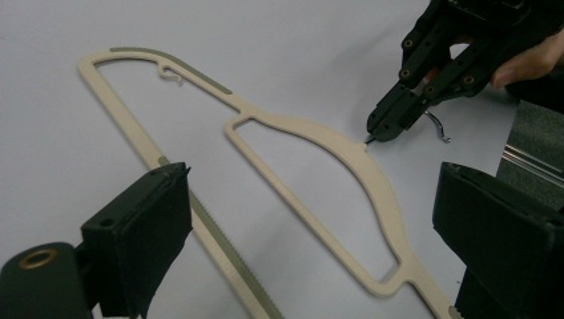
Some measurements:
What's the distance from my viewpoint to point <133, 265>, in centimetres? Just the number. -> 6.6
Pick the farther one: point <17, 41> or point <16, 189>. -> point <17, 41>
What's the z-distance of point <303, 281> from the camera, in centimetres? Just the number. -> 15.5
Estimate the camera's range to point <162, 181>. Report lengths in centimetres. Just the number. -> 8.1
I want to know how far point <446, 278> is from the camera. Report lengths in centimetres. Just the number. -> 16.2
What's the as-the-crow-flies distance from point <446, 278> to point <303, 281>, in centimetres? Just the number. -> 8.1
How far is point <17, 41> located from point <133, 265>, in centimetres? Just the number. -> 30.4
